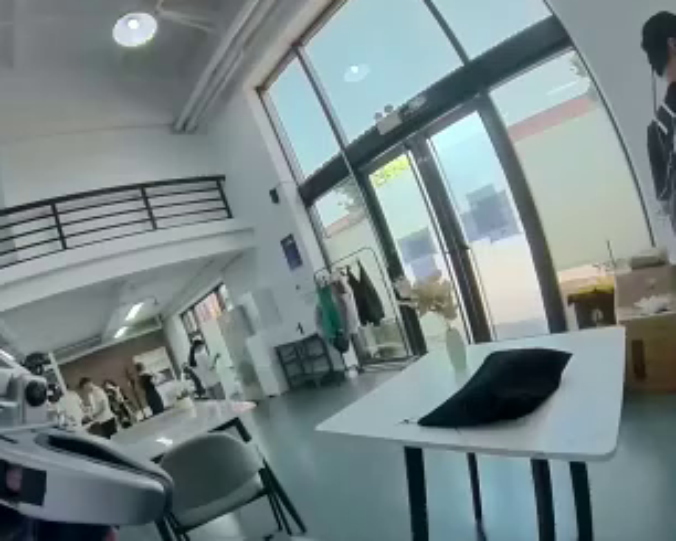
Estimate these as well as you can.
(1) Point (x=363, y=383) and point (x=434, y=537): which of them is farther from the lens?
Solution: point (x=363, y=383)
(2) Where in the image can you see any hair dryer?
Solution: not visible
